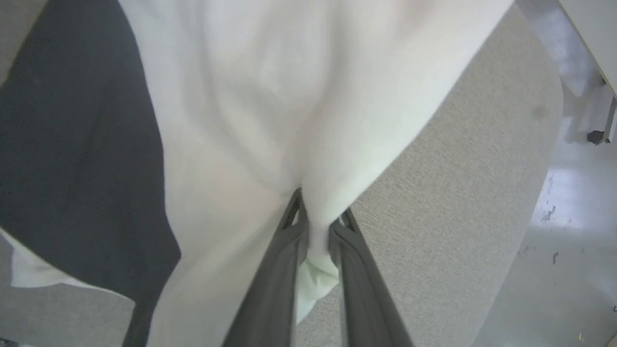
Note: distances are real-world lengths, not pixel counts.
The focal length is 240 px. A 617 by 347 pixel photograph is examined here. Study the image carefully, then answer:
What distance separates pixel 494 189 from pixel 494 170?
1.9 centimetres

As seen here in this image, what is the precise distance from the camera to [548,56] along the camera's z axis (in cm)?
26.3

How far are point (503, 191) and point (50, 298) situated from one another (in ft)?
1.206

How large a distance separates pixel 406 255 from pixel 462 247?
6.5 centimetres

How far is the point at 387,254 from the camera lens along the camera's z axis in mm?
193

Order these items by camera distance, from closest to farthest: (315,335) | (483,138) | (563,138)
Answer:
(315,335) → (483,138) → (563,138)

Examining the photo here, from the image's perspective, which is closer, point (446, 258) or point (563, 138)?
point (446, 258)

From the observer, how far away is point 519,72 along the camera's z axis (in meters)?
0.238

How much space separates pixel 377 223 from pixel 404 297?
0.074 metres

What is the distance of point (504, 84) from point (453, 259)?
178 mm

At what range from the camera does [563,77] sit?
27.8 cm

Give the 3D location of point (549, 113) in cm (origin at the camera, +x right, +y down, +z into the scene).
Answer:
(27.7, -6.8, 26.1)

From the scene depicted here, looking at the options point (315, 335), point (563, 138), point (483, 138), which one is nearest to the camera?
point (315, 335)

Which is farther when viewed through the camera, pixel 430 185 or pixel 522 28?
pixel 522 28

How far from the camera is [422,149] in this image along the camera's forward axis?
194 millimetres

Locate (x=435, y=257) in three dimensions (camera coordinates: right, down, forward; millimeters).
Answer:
(113, 76, 209)

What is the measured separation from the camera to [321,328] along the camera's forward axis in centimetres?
18.1

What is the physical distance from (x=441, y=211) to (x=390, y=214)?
0.179 feet

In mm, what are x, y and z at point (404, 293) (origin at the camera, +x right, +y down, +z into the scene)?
(82, 103, 200)

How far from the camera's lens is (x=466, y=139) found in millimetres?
211

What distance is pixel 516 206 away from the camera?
24.5 cm

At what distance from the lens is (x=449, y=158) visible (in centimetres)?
20.5
